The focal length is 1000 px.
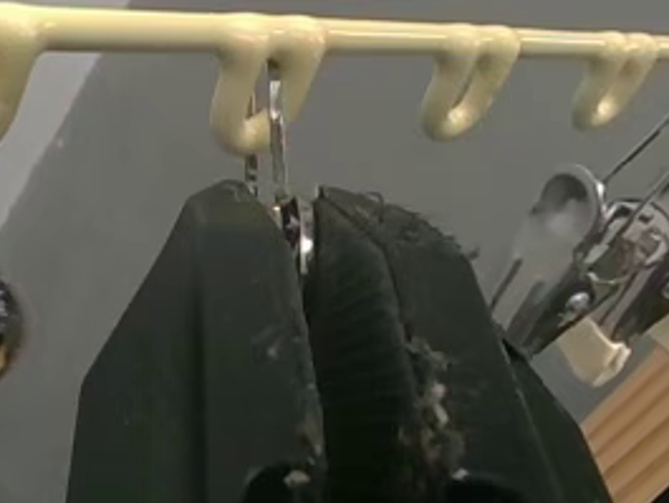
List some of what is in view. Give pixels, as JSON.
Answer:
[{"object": "clip", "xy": [273, 150]}]

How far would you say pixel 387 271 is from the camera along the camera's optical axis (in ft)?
0.263

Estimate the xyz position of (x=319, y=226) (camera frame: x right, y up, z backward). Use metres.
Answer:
(-0.002, 0.002, -0.092)

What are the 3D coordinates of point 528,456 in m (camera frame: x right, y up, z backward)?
(0.013, -0.013, -0.069)

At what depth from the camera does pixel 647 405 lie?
0.517m

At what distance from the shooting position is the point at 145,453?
6.4cm

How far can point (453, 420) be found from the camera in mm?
69

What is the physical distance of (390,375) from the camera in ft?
0.242

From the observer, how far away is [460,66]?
0.508 feet

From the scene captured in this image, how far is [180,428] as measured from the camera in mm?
65

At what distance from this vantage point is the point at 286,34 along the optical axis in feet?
0.392
